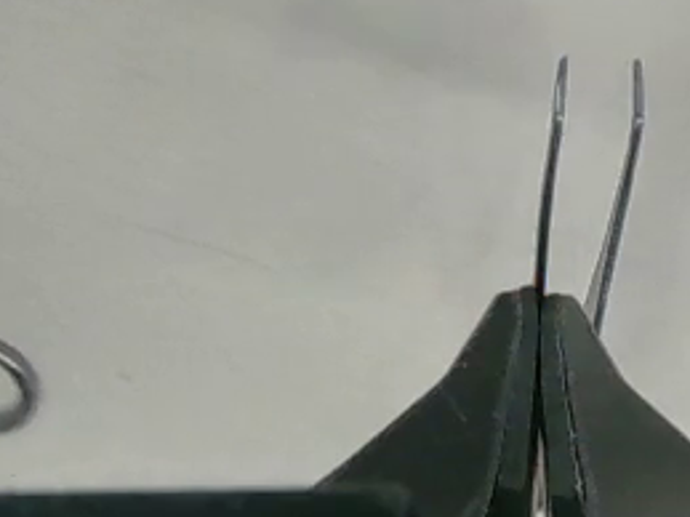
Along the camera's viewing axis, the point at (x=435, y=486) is 0.081 m out.
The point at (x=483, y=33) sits 0.166 m from the camera.
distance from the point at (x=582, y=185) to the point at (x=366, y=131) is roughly 0.039 m
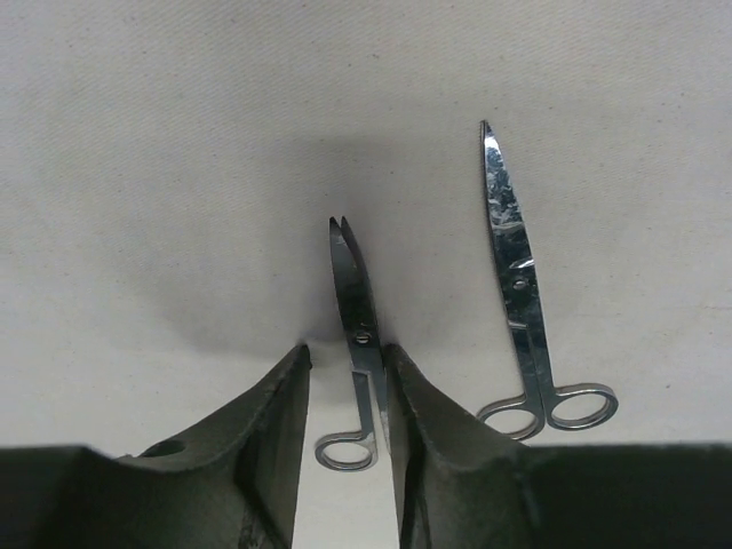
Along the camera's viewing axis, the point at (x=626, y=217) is 0.111 m out.
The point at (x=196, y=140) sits 0.097 m from the camera.
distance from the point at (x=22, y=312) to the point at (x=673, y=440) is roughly 0.243 m
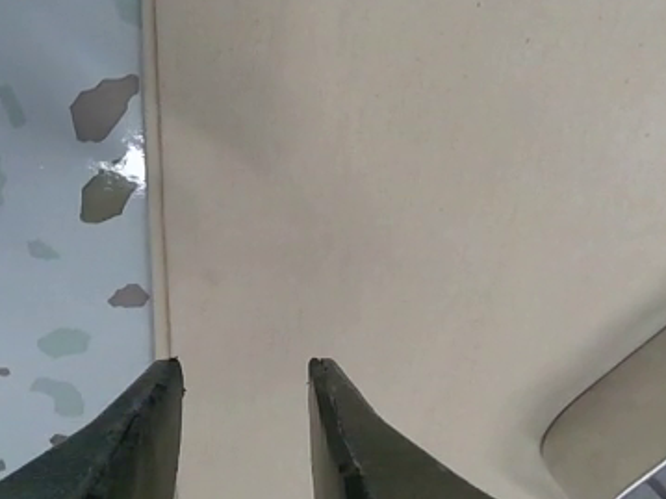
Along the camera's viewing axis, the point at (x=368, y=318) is 0.234 m out.
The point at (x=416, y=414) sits 0.267 m from the camera.
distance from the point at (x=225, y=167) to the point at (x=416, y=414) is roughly 0.127 m
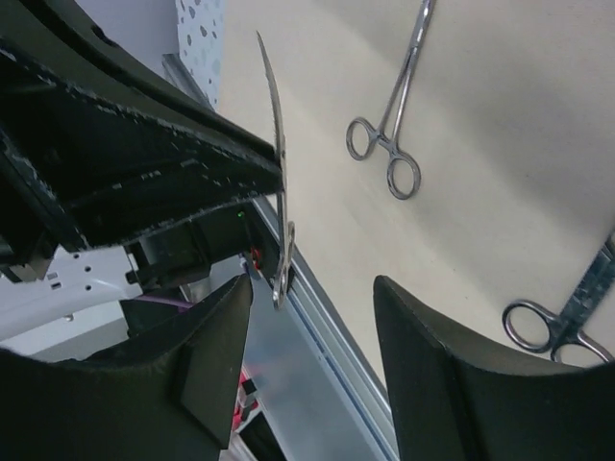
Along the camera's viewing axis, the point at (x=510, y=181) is 0.168 m out.
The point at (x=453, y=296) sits 0.224 m from the camera.
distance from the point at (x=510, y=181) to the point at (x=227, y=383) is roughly 0.145 m
